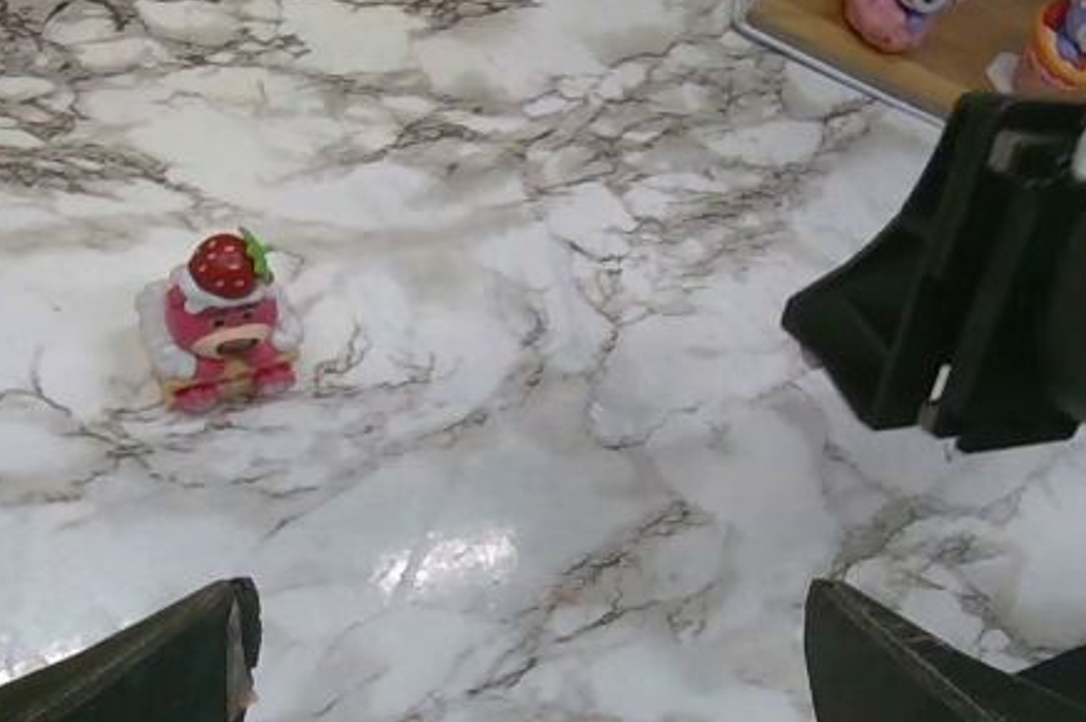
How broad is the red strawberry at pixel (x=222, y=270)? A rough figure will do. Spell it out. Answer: Two centimetres
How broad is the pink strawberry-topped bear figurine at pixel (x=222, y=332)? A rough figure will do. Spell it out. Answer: Five centimetres
